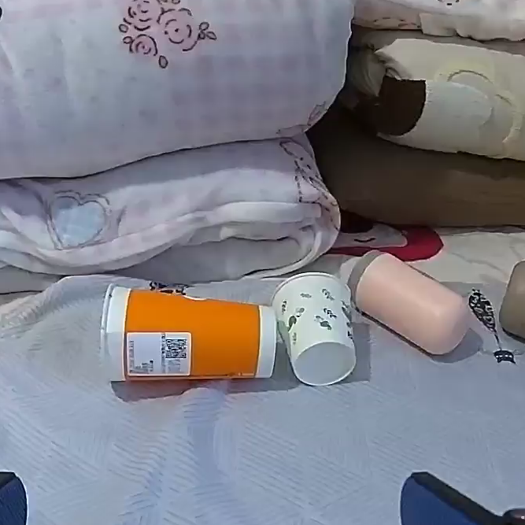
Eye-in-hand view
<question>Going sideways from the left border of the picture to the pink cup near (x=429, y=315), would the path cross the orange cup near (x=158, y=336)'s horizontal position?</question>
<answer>yes</answer>
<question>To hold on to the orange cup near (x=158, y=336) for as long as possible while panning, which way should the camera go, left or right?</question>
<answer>left</answer>
